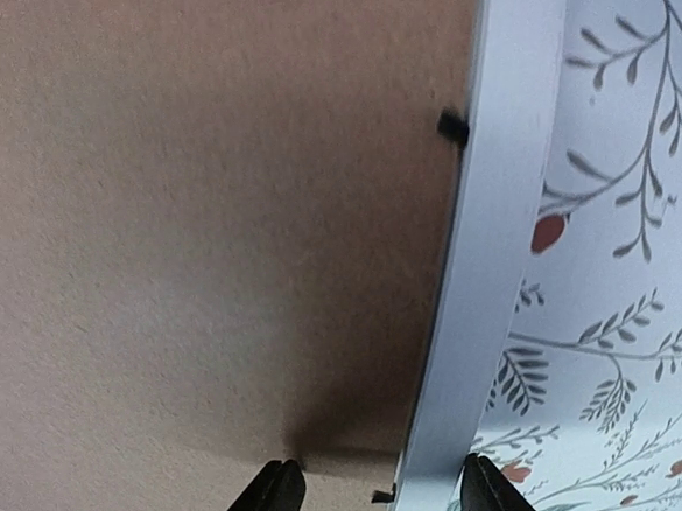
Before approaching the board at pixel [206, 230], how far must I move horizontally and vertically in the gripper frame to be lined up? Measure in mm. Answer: Move the gripper 36 millimeters left and 62 millimeters up.
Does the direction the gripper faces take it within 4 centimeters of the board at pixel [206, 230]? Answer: Nope.
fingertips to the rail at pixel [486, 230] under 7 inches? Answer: Yep.
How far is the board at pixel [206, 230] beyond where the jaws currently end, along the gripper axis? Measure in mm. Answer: That'd be 13 millimeters.
